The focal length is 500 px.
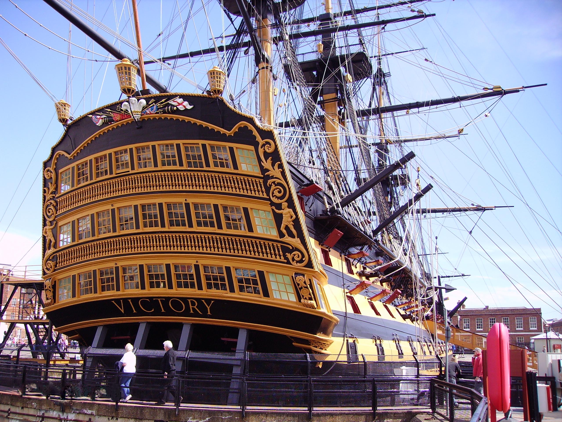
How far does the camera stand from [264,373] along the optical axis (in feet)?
35.5

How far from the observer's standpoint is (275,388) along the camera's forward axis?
10.1 meters

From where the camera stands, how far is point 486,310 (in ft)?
224

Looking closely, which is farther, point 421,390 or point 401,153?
point 401,153

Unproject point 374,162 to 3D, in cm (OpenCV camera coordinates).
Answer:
(723, -379, 3888)

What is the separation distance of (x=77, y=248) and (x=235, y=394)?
7168 millimetres

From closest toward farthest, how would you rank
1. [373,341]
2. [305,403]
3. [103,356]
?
[305,403] < [103,356] < [373,341]

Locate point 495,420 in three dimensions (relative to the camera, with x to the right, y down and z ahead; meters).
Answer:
(3.25, 3.17, 7.58)

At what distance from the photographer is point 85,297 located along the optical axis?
1456cm

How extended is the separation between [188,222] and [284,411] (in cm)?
598

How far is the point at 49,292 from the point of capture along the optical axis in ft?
51.0

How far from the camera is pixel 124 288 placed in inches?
554

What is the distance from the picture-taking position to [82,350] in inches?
545

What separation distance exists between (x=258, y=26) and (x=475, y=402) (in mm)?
20458

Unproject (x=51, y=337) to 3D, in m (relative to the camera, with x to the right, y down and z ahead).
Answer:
(-11.10, 6.14, 24.28)

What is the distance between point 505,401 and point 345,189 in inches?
662

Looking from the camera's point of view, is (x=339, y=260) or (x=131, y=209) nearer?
(x=131, y=209)

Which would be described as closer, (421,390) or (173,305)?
(421,390)

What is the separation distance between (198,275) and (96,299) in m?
3.31

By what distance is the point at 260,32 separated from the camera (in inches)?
934

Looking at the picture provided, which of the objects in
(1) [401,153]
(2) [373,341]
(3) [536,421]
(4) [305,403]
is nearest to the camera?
(3) [536,421]

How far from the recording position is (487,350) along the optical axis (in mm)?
7785

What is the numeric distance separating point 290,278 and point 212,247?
2257 millimetres
